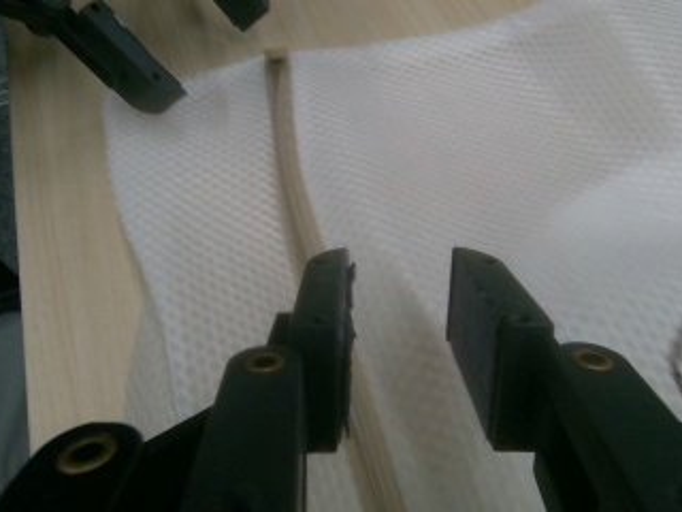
Estimate how far from the lens the zipper @ 295,201 is. I need it in cm. A rough figure will do.
Answer:
18 centimetres.
Which is the far one, the surface at 469,329 or the surface at 612,176?
Answer:
The surface at 612,176.
Measure the straight-line distance from the surface at 678,26 to the zipper @ 295,201. I need it in cm. A rough figure will do.
Answer:
19 centimetres.
distance from camera to the surface at 578,289? I need it in cm. A rough figure will do.
Answer:
16 centimetres.
